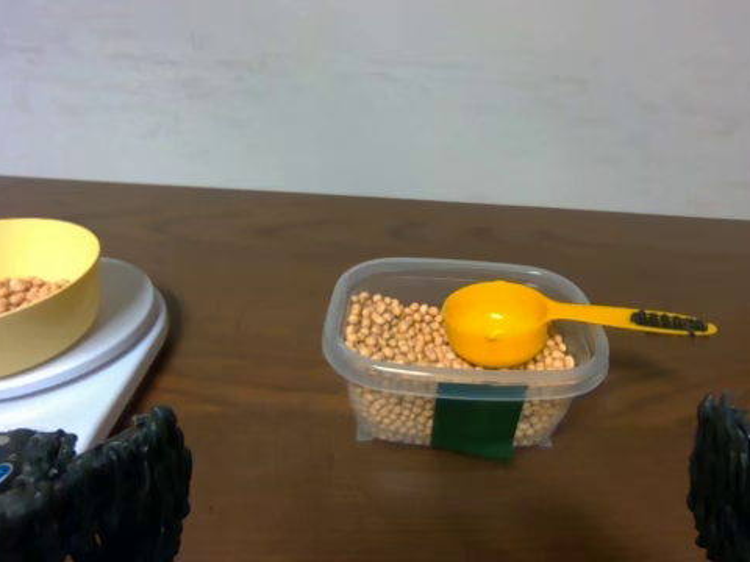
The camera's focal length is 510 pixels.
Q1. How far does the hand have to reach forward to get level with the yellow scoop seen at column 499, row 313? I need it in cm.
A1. 19.3 centimeters

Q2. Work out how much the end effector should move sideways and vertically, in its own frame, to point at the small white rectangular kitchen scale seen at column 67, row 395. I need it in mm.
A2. 202 millimeters to the left and 104 millimeters down

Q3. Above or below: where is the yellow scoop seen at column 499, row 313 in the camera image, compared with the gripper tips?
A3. above

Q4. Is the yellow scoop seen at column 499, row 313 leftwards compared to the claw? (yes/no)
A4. no

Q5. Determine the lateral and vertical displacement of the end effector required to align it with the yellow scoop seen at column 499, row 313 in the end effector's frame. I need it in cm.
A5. 4.0 centimeters to the right and 7.2 centimeters down

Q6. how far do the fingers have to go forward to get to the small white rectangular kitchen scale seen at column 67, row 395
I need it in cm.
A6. 15.3 centimeters

